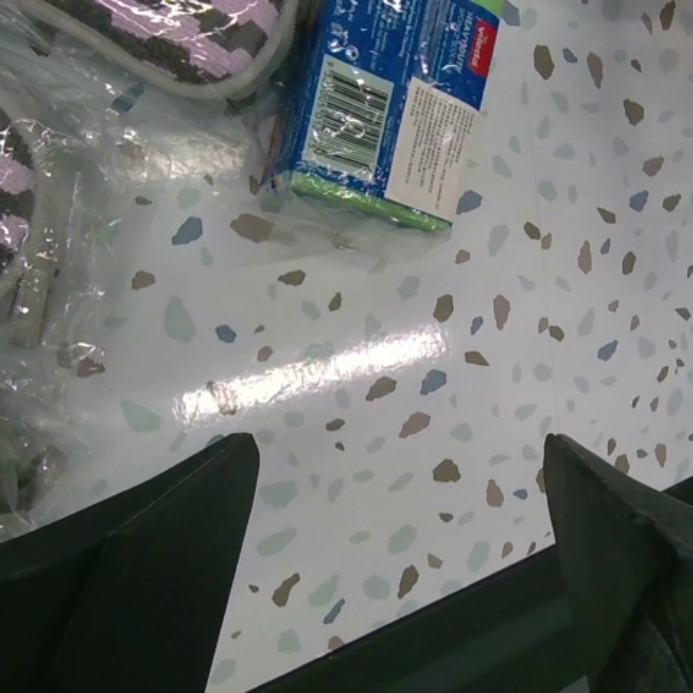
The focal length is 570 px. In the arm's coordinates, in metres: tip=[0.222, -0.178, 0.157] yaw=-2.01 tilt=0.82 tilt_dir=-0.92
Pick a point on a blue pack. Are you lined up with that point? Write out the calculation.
Blue pack: at (377, 123)
Going straight down, the gripper lands at: (275, 363)
Error right in the picture ≈ 0.027 m
Error up in the picture ≈ 0.102 m
Picture right, in the arm's axes = (cos(yaw), sin(yaw)) = (cos(-2.01), sin(-2.01)) = (-0.425, -0.905)
Picture up, in the arm's axes = (-sin(yaw), cos(yaw)) = (0.905, -0.425)
Move = error right * picture right + error up * picture up = 0.027 * (-0.425, -0.905) + 0.102 * (0.905, -0.425) = (0.081, -0.068) m
New position = tip + move = (0.222, -0.178) + (0.081, -0.068) = (0.303, -0.246) m
Distance to move = sqrt(0.081^2 + (-0.068)^2) = 0.106 m
Lined up (within 0.02 m)? 0.106 >= 0.02, so no
